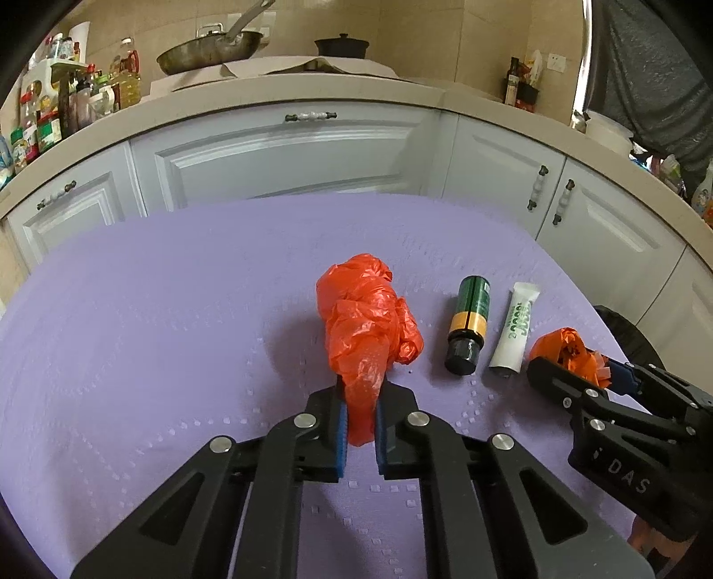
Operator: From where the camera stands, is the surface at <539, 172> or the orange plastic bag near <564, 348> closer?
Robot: the orange plastic bag near <564, 348>
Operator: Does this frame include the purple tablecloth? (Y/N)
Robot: Y
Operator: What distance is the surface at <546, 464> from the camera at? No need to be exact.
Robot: roughly 11 centimetres
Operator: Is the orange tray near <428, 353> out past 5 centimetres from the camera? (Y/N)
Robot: not in the image
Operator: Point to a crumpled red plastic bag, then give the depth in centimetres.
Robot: <366, 321>, 11 centimetres
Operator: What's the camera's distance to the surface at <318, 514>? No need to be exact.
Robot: roughly 9 centimetres
